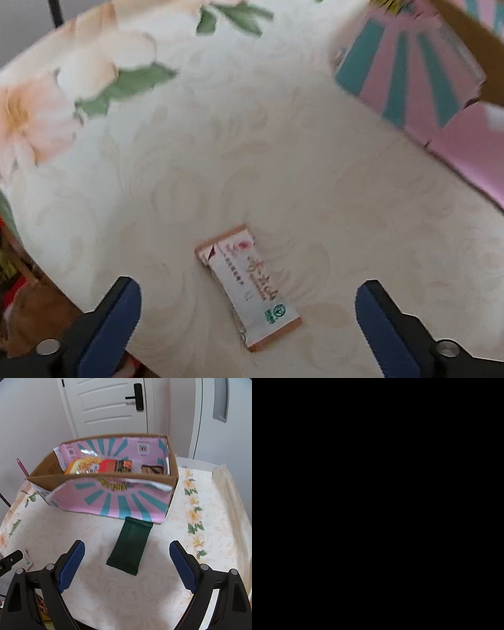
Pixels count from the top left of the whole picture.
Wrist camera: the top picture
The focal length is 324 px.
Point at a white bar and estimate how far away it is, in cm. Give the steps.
Position in the image: (250, 291)
Edges: (221, 235), (276, 338)
Apparent size = sqrt((276 - 221)**2 + (338 - 235)**2) = 117 px
Physical size ~ 5.6 cm
Depth = focal length * physical size / apparent size = 324 * 5.6 / 117 = 15.5 cm
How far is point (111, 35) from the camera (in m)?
0.218
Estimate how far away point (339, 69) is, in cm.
21.9
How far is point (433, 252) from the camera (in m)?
0.172
